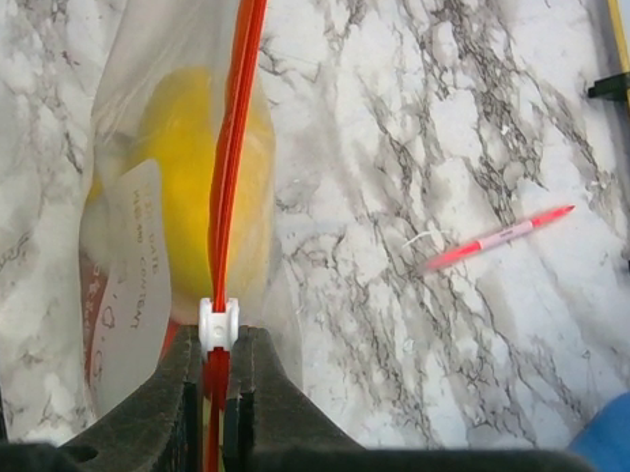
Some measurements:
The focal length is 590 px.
Checking: how far is the point at (414, 255) from my camera right now? Measure in m.
approx. 0.442 m
Distance, the point at (38, 412) to the point at (432, 408)? Measure in m.
approx. 0.265 m
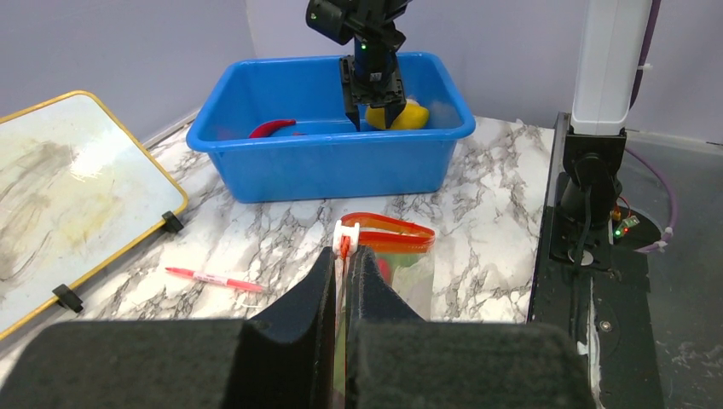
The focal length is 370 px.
Checking: how far is the point at (336, 20) from my camera right now? Measure in m.
approx. 0.497 m
Distance, the point at (462, 129) to the point at (442, 221)? Measure in m.
approx. 0.135 m
